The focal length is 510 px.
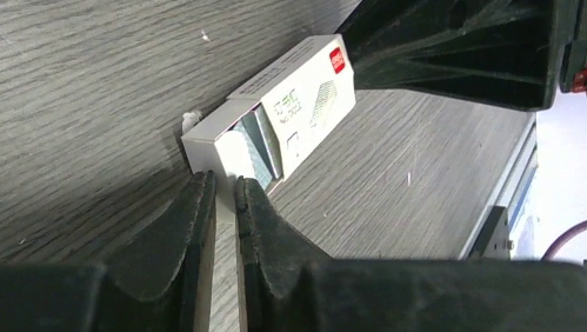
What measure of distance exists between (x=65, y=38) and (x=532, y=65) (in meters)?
0.142

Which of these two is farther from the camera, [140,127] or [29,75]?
[140,127]

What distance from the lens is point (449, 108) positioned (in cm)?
37.9

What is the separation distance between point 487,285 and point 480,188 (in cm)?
44.8

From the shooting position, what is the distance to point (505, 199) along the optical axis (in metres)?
0.527

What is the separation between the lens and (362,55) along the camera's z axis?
0.189 metres

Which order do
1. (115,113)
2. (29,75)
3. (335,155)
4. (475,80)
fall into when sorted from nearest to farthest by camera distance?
(29,75) < (115,113) < (475,80) < (335,155)

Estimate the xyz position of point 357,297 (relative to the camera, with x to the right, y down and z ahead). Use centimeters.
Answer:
(0.4, 0.8, 3.4)

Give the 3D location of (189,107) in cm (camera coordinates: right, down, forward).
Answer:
(-3.2, -1.8, 15.4)

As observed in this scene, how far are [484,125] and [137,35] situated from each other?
0.386 meters

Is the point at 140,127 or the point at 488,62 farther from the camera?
the point at 488,62

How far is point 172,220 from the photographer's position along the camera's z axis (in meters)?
0.102

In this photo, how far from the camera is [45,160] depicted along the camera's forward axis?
11.4 centimetres

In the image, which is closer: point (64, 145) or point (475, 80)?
point (64, 145)

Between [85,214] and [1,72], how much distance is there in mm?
41

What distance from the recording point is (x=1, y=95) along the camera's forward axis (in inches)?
4.08

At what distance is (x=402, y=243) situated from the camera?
310 mm

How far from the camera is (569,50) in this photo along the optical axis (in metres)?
0.155

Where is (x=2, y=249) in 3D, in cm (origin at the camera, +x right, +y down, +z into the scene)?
(-6.4, 1.9, 10.7)

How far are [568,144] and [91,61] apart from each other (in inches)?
25.37

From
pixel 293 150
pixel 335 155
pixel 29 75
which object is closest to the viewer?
pixel 29 75

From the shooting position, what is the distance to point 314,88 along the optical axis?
0.180 m

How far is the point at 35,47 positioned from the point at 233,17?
0.074 metres
